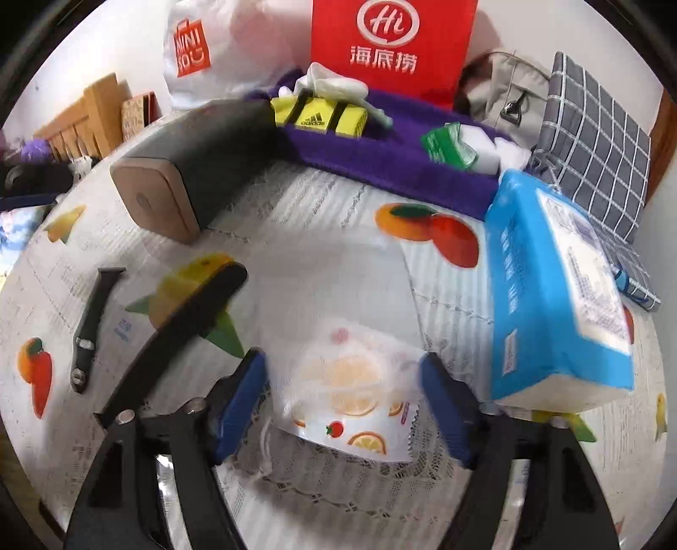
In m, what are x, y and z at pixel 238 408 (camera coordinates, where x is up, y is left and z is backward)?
(-0.041, 0.036, -0.076)

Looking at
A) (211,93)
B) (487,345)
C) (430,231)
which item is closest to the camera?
(487,345)

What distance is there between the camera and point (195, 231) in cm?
15.2

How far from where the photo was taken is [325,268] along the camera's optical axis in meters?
0.16

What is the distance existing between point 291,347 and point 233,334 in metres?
0.03

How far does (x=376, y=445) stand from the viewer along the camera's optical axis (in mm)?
101

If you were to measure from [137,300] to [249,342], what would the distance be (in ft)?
0.28

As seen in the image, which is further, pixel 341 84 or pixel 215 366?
pixel 341 84

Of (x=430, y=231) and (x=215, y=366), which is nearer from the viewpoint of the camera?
(x=215, y=366)

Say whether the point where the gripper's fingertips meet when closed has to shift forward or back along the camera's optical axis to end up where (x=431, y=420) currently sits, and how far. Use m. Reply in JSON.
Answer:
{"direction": "back", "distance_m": 0.019}

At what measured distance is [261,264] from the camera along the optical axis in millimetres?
153

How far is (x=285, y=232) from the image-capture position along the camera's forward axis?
0.17 metres

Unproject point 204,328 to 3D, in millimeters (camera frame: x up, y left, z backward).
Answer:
(-22, 75, -125)

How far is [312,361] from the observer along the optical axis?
12.3cm

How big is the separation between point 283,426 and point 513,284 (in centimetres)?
14.1

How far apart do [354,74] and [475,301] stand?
358 millimetres

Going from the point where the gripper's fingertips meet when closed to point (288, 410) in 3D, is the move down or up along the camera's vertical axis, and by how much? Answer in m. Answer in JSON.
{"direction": "down", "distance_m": 0.019}

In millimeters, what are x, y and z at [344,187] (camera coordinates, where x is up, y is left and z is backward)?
(82, 0, -202)

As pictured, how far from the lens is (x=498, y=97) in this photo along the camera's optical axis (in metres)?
0.26

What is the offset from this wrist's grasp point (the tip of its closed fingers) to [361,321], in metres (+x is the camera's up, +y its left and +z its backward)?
(0.018, -0.008, -0.009)

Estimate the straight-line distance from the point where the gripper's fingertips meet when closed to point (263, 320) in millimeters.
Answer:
48

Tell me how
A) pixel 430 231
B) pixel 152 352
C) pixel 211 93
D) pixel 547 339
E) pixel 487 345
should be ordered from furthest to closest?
pixel 211 93
pixel 430 231
pixel 487 345
pixel 152 352
pixel 547 339

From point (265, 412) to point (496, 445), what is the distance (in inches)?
3.75

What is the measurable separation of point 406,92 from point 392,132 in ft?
0.33

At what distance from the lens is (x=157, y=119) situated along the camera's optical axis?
514mm

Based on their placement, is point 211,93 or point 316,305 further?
point 211,93

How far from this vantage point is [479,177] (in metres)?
0.17
